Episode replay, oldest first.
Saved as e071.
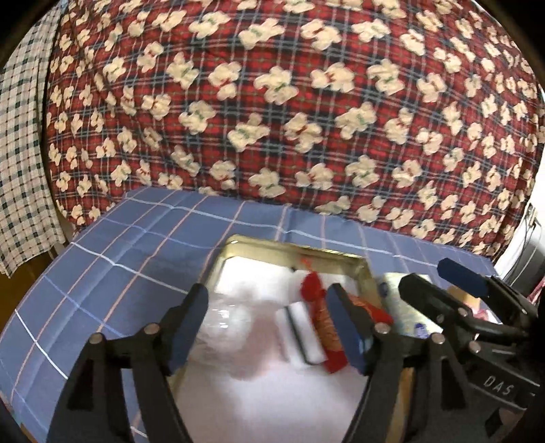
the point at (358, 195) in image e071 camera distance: 41.6 cm
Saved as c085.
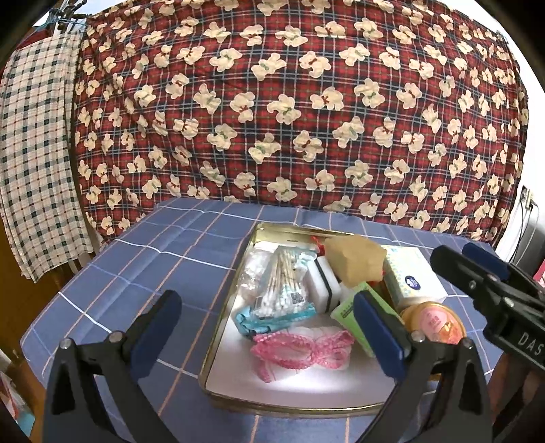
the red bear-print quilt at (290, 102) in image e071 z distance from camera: 31.4 cm
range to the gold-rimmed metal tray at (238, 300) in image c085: 24.6 cm
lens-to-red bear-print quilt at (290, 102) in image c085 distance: 40.1 cm
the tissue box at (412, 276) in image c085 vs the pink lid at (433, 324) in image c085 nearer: the pink lid
